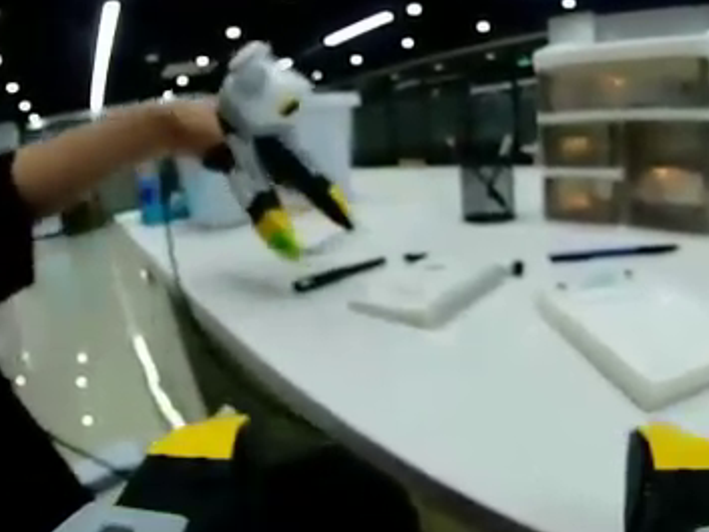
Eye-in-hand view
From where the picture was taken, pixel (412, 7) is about 450.6 centimetres away.
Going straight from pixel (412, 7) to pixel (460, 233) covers 507.7 centimetres.
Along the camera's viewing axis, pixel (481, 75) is 499.9 centimetres out.
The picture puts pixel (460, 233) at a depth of 53.0 centimetres.
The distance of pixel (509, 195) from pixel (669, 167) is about 24.0 centimetres.
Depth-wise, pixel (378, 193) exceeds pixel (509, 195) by 44.7 centimetres.
